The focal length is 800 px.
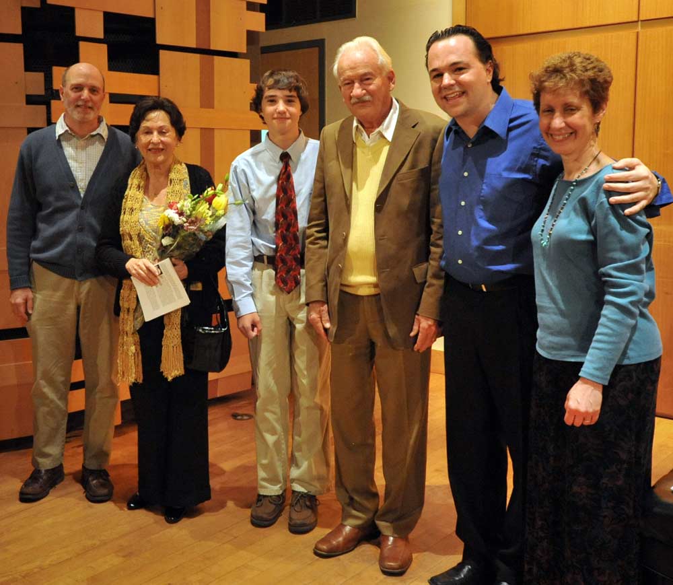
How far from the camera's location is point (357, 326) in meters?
2.94

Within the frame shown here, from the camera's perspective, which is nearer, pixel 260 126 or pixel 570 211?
pixel 570 211

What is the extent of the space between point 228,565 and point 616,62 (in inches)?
141

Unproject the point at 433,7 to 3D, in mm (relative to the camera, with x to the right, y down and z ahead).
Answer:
(685, -2011, 5605)

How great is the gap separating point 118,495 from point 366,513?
1.25 meters

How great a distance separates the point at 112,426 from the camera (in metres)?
3.75

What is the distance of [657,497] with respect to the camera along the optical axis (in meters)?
2.23

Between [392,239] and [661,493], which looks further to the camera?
[392,239]

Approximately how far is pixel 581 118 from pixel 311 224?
3.93 feet

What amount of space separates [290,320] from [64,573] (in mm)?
1278

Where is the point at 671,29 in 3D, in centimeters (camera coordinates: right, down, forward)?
(188, -148, 448)

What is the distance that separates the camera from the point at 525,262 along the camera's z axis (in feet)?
8.09

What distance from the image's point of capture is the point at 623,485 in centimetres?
216

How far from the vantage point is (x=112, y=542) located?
3186mm

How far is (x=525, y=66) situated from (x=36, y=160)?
122 inches

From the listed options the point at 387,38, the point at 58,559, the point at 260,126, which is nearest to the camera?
the point at 58,559

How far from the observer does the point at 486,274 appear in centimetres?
248

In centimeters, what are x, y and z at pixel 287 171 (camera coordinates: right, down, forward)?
(-20, -49, 319)

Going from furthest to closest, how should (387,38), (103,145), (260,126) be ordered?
(387,38), (260,126), (103,145)

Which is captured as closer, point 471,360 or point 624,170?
point 624,170

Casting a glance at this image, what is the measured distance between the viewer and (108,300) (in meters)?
3.65

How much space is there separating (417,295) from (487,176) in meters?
0.54

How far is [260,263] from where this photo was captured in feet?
10.6
